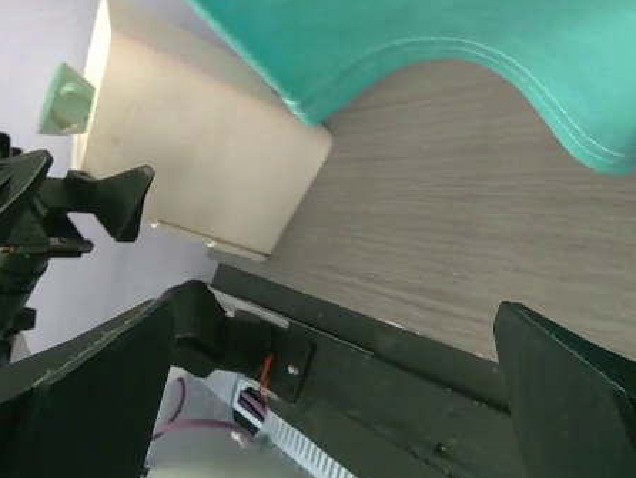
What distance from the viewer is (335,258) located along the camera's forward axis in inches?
24.49

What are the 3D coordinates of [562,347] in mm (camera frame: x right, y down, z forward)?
(45, 20, 100)

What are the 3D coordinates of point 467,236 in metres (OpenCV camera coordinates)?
(0.127, -0.002, 0.471)

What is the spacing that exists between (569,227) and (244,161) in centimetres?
39.7

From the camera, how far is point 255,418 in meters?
0.656

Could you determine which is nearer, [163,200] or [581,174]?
[581,174]

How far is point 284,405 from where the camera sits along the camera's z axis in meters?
0.617

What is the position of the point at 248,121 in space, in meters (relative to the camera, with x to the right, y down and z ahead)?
(-0.079, -0.135, 0.647)

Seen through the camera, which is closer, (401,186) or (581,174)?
(581,174)

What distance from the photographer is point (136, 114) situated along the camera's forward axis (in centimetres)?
60.1

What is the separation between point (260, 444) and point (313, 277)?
198 millimetres

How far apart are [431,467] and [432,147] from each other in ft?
0.947

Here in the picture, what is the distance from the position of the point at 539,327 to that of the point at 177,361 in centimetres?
53.6

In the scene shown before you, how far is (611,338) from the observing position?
1.130 feet

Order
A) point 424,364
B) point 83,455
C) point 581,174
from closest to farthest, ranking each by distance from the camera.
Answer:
1. point 83,455
2. point 581,174
3. point 424,364

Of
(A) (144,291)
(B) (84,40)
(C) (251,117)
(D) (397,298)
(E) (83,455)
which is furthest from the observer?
(A) (144,291)

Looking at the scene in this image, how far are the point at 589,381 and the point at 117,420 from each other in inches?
3.36

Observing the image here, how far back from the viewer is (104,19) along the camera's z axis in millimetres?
645

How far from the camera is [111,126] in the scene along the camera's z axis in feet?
1.965

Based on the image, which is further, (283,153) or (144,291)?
(144,291)

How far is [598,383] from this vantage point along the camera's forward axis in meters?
0.084

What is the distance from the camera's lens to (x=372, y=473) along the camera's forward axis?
47.6 cm

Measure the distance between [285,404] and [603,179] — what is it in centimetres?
40.0
